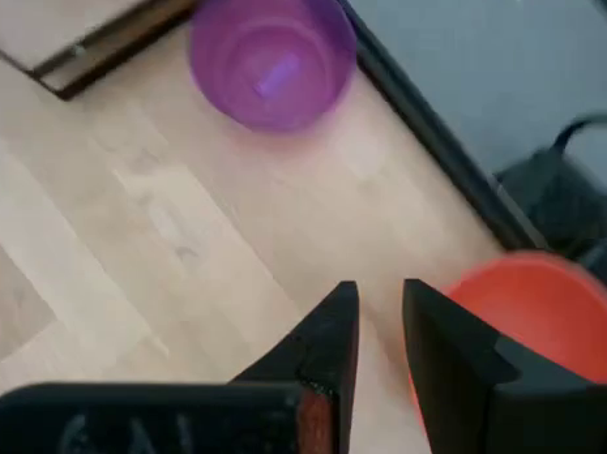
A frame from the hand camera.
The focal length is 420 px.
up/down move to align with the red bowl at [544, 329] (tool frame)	126 mm down
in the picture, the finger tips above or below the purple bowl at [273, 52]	below
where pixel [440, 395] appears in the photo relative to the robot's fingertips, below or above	below
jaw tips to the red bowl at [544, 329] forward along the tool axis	168 mm
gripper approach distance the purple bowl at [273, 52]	262 mm
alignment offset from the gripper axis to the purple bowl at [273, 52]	60 mm to the left, then 66 mm up
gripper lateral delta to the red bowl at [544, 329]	144 mm to the right
